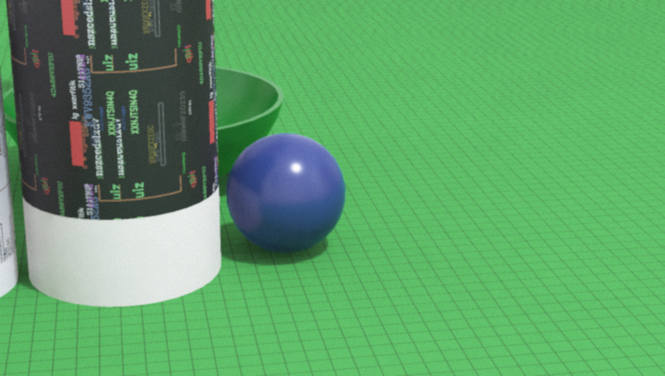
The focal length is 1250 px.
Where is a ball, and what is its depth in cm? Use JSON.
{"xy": [285, 193], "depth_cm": 56.3}
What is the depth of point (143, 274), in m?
0.54
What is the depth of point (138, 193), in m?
0.52
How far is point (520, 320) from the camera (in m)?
0.53
